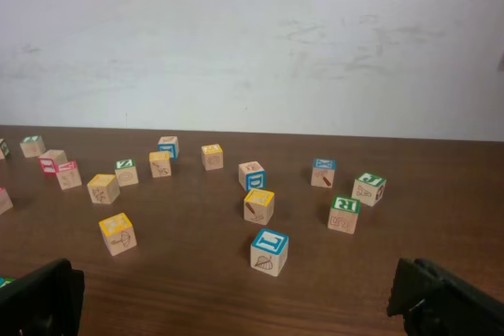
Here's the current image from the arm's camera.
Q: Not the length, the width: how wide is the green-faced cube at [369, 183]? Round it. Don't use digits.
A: four centimetres
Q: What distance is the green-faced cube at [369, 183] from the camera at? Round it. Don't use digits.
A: forty-one centimetres
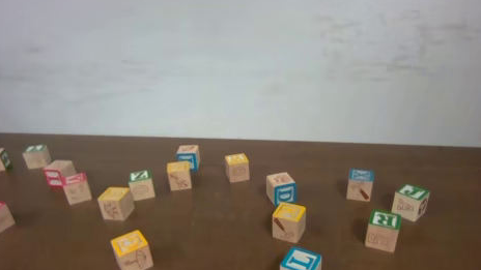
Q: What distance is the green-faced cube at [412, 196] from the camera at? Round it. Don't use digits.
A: forty-one centimetres
